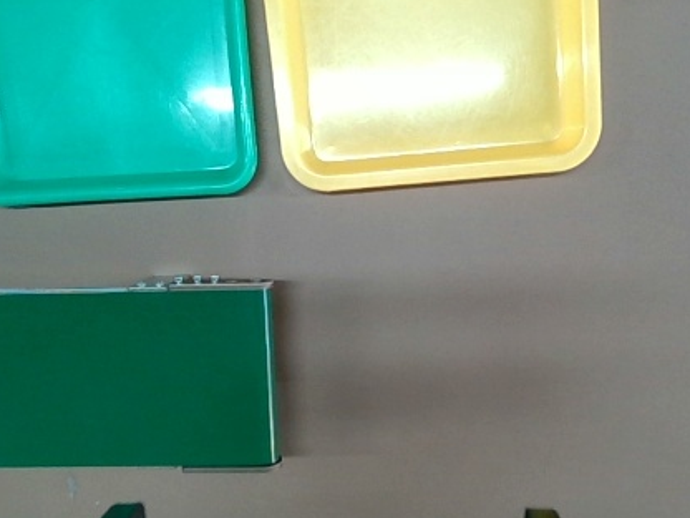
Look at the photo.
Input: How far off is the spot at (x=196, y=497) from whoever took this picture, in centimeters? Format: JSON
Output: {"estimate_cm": 61.3}
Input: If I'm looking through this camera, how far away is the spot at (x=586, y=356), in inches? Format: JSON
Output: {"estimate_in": 22.4}
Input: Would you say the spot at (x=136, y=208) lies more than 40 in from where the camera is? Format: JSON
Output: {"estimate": false}
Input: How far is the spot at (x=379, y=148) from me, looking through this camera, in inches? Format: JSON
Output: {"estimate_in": 22.1}
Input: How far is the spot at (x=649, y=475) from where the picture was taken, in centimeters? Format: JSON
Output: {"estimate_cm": 57.8}
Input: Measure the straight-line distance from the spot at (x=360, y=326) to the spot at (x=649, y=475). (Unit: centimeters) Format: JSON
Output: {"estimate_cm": 30.8}
